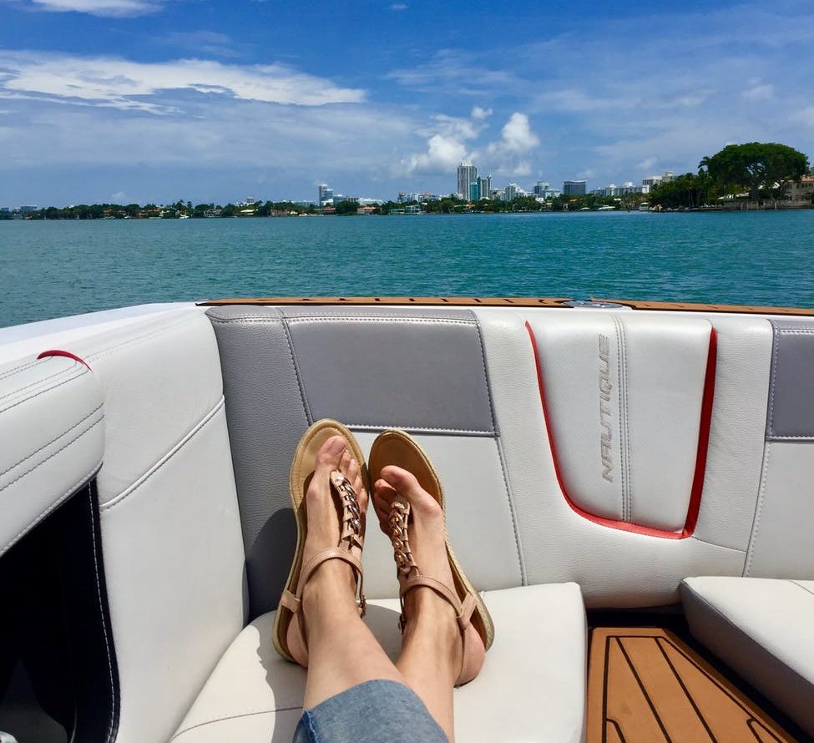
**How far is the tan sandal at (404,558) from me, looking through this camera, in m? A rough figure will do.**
1.2 metres from the camera.

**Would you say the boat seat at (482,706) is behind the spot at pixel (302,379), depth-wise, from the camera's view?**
nope

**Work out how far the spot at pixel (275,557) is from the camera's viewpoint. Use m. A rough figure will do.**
I'd estimate 1.3 metres.

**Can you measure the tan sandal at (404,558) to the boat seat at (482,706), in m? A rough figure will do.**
The distance is about 0.2 metres.

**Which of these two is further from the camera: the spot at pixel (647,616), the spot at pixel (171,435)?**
The spot at pixel (647,616) is more distant.

